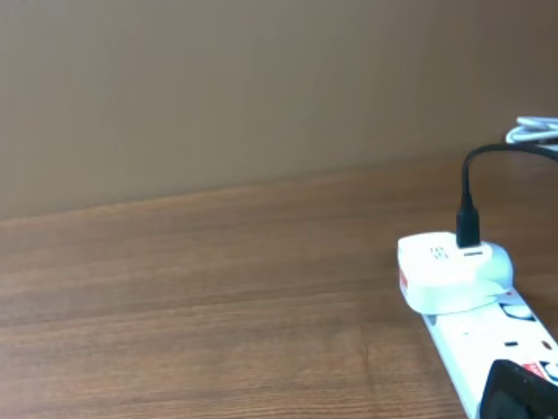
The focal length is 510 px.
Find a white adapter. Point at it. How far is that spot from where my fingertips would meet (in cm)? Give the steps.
Where the fingertips would meet: pixel (237, 382), depth ≈ 9.5 cm
White adapter: pixel (456, 286), depth ≈ 32.2 cm
Forward = object depth − fingertip depth = 32.2 − 9.5 = 22.7 cm
Right of the fingertips ≈ 13.9 cm
Down from the fingertips ≈ 2.3 cm
Total distance = √(forward² + right² + down²) = √(22.7² + 13.9² + 2.3²) = 26.7 cm
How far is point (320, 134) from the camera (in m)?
0.609
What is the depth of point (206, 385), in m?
0.343
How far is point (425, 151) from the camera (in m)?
0.617
